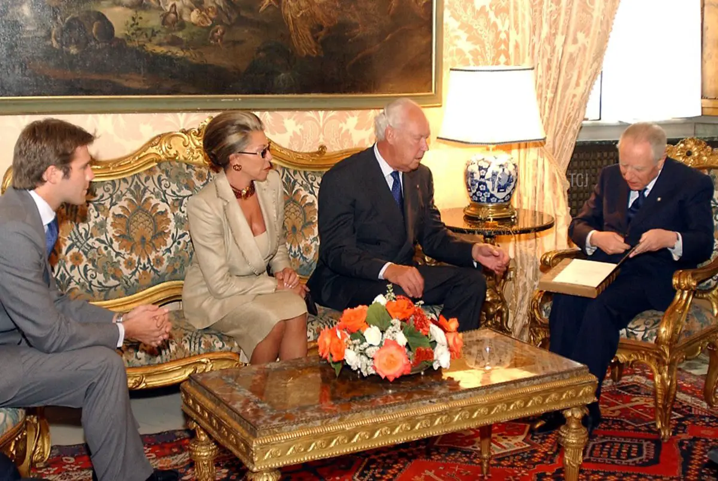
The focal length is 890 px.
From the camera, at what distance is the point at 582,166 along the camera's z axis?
6.18 m

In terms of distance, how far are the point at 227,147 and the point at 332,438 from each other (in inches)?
68.4

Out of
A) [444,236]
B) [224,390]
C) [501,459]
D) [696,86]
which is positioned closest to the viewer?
[224,390]

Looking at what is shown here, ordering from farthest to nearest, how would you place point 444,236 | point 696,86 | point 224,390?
point 696,86
point 444,236
point 224,390

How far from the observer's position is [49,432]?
418 cm

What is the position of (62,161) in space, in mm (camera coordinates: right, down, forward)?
(-1128, -299, 3373)

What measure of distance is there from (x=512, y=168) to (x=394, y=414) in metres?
2.42

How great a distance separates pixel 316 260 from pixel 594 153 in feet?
8.02

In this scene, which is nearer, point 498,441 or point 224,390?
point 224,390

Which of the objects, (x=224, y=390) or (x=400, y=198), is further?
(x=400, y=198)

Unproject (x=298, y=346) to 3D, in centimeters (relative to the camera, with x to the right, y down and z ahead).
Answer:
(-28, 49, 406)

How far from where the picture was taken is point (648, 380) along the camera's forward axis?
507cm

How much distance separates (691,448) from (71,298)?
2.96 metres

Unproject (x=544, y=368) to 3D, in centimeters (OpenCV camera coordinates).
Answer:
(70, 48, 332)

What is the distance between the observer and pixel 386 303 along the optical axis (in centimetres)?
316

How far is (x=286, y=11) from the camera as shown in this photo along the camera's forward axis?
4.80m

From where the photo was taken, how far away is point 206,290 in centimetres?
416

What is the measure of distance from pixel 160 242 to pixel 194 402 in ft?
4.74

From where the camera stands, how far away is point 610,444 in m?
4.16

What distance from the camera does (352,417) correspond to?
287 centimetres

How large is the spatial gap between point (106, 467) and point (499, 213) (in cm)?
267

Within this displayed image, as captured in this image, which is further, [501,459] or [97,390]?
[501,459]

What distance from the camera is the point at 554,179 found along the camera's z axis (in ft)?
18.7
